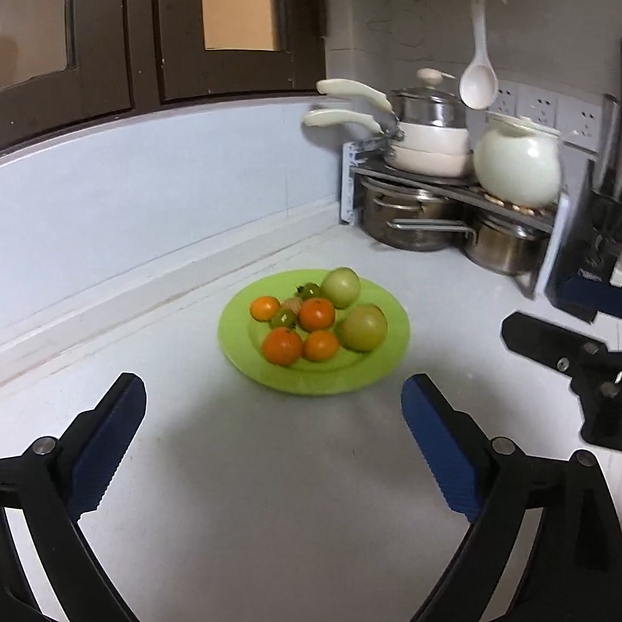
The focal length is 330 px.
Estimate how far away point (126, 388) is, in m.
0.096
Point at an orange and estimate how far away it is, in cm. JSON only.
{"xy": [281, 347], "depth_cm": 32.6}
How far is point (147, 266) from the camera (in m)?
0.433
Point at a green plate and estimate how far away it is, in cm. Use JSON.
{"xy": [345, 372], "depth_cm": 32.0}
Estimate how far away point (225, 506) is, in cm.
21.8
